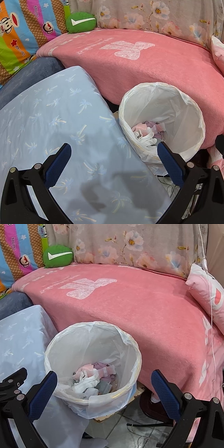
### Looking at this photo, what's the depth of the small round green cushion @ (58, 256)?
1) 94.4cm
2) 62.1cm
1)

### What's the length of the vector from the tiled floor @ (128, 436) to the surface at (42, 360)?
1) 40.6cm
2) 84.0cm
2)

### please estimate depth for the grey floral-print pillow @ (132, 241)
1) 268.6cm
2) 132.9cm
3) 65.8cm
4) 543.0cm
3)

### Estimate depth: the white plastic bag @ (130, 343).
1) 31.4cm
2) 16.0cm
3) 22.4cm
4) 44.0cm
1)

### How much distance lies between the small round green cushion @ (58, 256) and the surface at (178, 342), point to point?
1) 133.0cm
2) 59.9cm
3) 89.2cm
4) 40.1cm
1)

### does the surface at (74, 299) exceed 30cm in distance from the camera
1) No
2) Yes
2)

### Any idea how far the grey floral-print pillow @ (132, 241) is from the surface at (74, 299)?
1) 338.9cm
2) 68.4cm
3) 116.6cm
4) 198.8cm
2)

### Tell me how far into the scene the tiled floor @ (128, 436) sits, measured from the camera.
1) 255.6cm
2) 127.2cm
3) 63.3cm
3)

